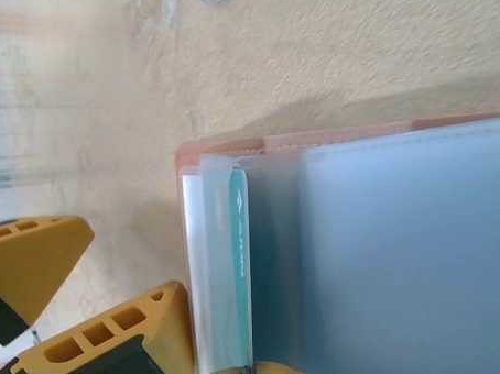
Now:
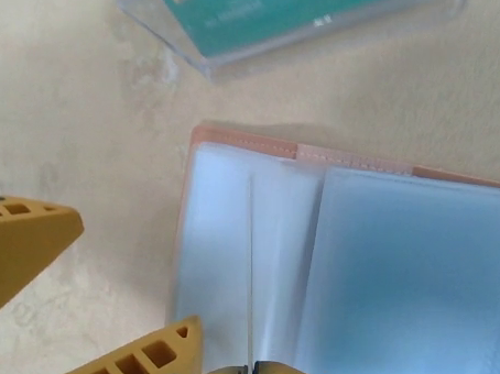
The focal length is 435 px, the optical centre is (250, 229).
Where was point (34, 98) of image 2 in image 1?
[64, 74]
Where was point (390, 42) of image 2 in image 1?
out of view
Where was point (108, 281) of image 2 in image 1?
[143, 278]
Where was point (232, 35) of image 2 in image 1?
out of view
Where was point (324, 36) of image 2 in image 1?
out of view
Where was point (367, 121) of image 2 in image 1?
[447, 10]
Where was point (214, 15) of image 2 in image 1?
out of view
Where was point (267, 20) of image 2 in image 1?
out of view
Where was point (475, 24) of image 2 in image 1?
out of view
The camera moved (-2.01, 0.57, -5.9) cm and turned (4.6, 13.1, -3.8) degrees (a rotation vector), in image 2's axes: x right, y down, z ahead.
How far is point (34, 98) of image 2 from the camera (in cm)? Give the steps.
Match in image 1: (64, 74)
Lens distortion: small
Without the rotation = (64, 74) rotated by (-4.6, -13.1, 3.8) degrees = (-50, 78)
Shift in x = -50 - 34 = -84 px
Pixels from centre = -50 - 250 = -300 px
Depth = (focal length * move right - pixels from centre * move ahead) / shift = (435 * (-2.01) - (-300) * (-5.9)) / (-84) = (-874.35 - 1770) / (-84) = -2644.35 / (-84) = 31.5 cm
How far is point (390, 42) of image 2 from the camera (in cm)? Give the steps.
Match in image 1: out of view, so can't triangulate
Depth ≈ 13.5 cm
